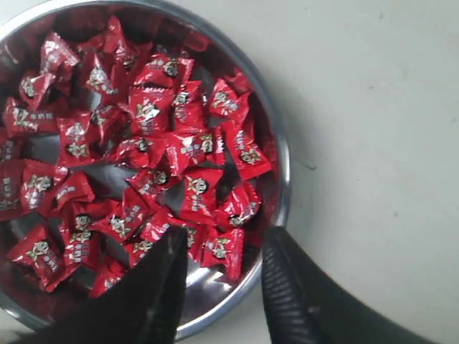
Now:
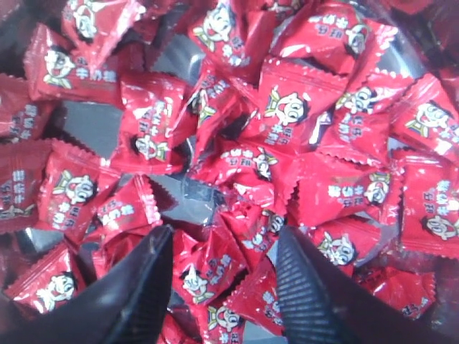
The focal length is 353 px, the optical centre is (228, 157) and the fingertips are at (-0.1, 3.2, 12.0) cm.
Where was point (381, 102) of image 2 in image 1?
[191, 96]
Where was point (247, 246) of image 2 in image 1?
[142, 193]
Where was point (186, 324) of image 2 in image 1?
[122, 260]
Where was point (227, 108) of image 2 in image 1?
[113, 117]
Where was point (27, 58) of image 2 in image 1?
[4, 115]
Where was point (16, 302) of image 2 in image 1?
[13, 263]
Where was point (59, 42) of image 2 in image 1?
[19, 103]
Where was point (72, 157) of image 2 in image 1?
[36, 167]
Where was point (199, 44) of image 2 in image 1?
[91, 88]
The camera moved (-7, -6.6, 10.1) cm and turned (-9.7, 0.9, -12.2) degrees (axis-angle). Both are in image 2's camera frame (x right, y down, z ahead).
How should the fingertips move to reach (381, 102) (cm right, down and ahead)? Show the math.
Match in image 1: (191, 96)
Lens distortion: small
Without the rotation = (191, 96) rotated by (9.7, -0.9, 12.2) degrees = (205, 25)
Shift in x = 205 - 381 = -176 px
Pixels from centre = 205 - 228 = -23 px
Depth = (focal length * move right - pixels from centre * move ahead) / shift = (353 * (-7) - (-23) * 10.1) / (-176) = (-2471 - (-232.3)) / (-176) = -2238.7 / (-176) = 12.7 cm
Right of the camera = (x - centre x) * depth / focal length = (381 - 228) * 12.7 / 353 = 5.5 cm
Down from the camera = (y - centre y) * depth / focal length = (102 - 157) * 12.7 / 353 = -2.0 cm
From the fingertips = (right, down, depth) - fingertips = (5.5, -2.0, 12.7) - (-0.1, 3.2, 12.0) = (5.6, -5.2, 0.7) cm
Between the fingers? no
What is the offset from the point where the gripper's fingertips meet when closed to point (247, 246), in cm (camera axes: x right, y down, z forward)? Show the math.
Match in image 1: (142, 193)
Lens distortion: small
Without the rotation = (142, 193) rotated by (9.7, -0.9, 12.2) degrees = (137, 114)
Shift in y = 114 - 246 = -132 px
Pixels from centre = 114 - 157 = -43 px
Depth = (focal length * move down - pixels from centre * move ahead) / shift = (353 * (-6.6) - (-43) * 10.1) / (-132) = (-2329.8 - (-434.3)) / (-132) = -1895.5 / (-132) = 14.4 cm
Right of the camera = (x - centre x) * depth / focal length = (247 - 228) * 14.4 / 353 = 0.8 cm
Down from the camera = (y - centre y) * depth / focal length = (246 - 157) * 14.4 / 353 = 3.6 cm
From the fingertips = (right, down, depth) - fingertips = (0.8, 3.6, 14.4) - (-0.1, 3.2, 12.0) = (0.9, 0.4, 2.4) cm
Between the fingers? no
